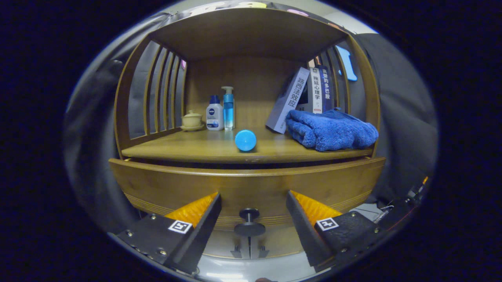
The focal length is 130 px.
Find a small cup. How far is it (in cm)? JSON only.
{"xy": [190, 120], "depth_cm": 39.6}
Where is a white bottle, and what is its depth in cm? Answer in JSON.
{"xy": [215, 124], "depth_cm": 41.8}
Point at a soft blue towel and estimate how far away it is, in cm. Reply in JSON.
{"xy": [330, 130], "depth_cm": 17.8}
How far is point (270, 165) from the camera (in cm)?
18.1
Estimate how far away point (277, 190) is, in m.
0.141
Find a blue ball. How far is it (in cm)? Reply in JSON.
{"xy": [244, 137], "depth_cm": 19.0}
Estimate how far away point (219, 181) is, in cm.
13.4
